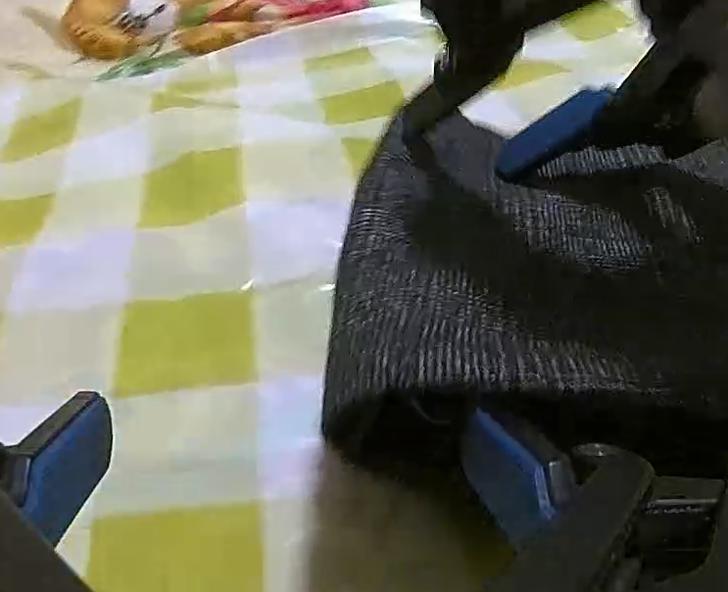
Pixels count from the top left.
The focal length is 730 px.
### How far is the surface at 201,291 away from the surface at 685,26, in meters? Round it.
0.21

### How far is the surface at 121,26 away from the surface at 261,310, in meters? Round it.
0.54

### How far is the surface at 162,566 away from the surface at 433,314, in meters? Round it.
0.11

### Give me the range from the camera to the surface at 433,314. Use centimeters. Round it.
20

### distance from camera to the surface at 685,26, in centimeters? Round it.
18

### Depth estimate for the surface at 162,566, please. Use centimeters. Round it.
20

